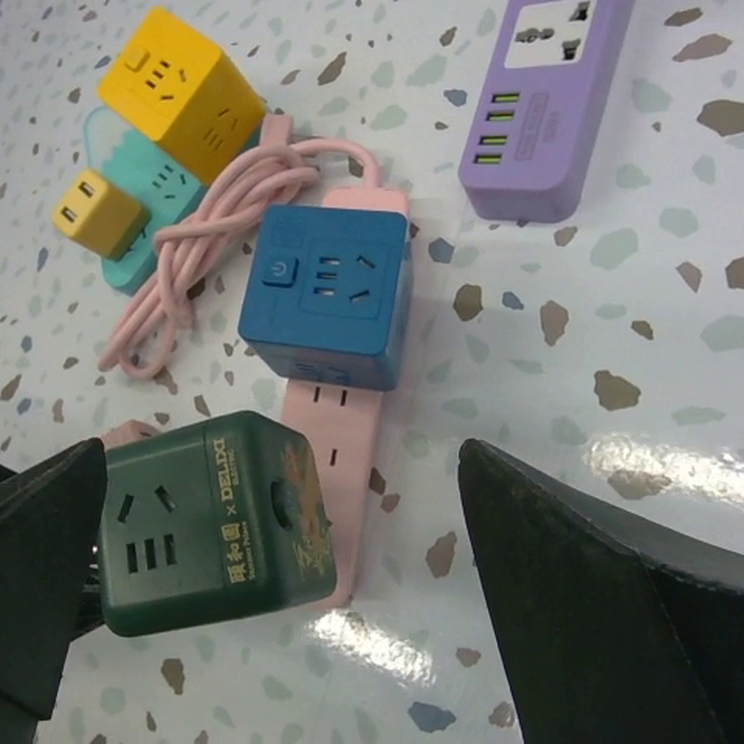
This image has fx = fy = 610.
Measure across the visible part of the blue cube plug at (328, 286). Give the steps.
Real size ≈ 7.3 cm
Opposite edges: (315, 380), (339, 209)
Size in the image = sqrt((339 - 315)^2 + (380 - 209)^2) = 173 px
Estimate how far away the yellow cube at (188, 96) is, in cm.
32.3
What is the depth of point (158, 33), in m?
0.322
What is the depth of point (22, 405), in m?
0.455
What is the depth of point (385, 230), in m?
0.236
